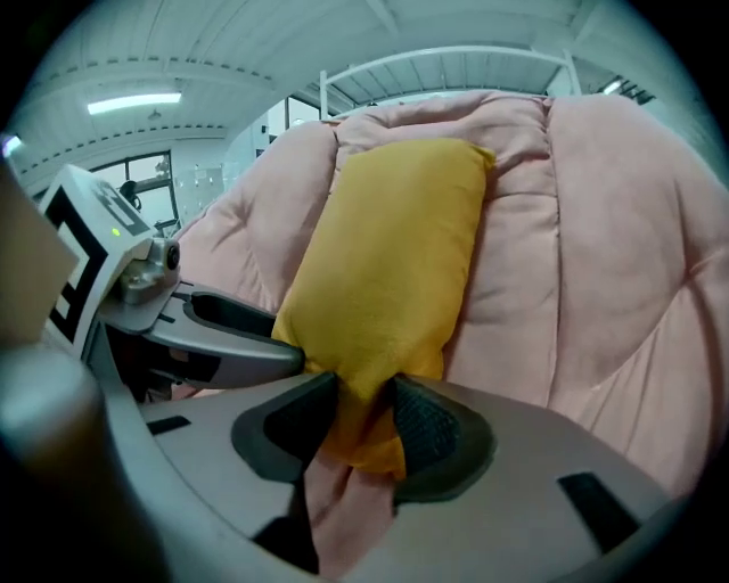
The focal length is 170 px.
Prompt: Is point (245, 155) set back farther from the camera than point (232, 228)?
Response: Yes

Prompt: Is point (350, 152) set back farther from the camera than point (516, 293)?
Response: Yes

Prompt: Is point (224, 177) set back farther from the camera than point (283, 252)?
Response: Yes

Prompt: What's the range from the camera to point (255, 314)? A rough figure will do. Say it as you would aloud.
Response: Six inches

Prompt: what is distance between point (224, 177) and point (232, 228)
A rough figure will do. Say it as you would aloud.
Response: One hundred seventy-two inches

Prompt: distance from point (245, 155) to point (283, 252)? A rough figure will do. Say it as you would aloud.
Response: One hundred ninety-six inches

